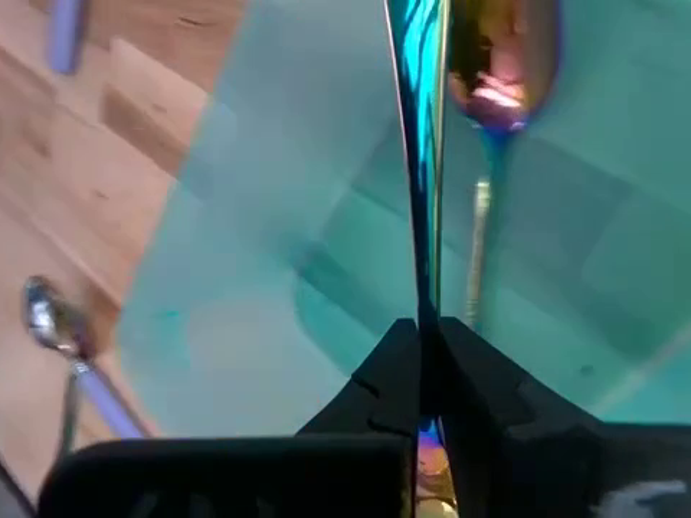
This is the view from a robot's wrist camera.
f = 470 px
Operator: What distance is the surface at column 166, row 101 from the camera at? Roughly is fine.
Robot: 8 inches
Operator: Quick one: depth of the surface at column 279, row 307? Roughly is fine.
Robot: 8 inches
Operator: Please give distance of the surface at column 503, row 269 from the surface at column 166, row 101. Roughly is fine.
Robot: 7 inches
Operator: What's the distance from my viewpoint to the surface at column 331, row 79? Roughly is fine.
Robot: 6 inches
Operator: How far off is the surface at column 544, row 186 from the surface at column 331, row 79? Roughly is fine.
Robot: 3 inches
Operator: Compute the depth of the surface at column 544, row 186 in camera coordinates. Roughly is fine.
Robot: 5 inches
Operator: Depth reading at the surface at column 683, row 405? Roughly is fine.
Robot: 5 inches
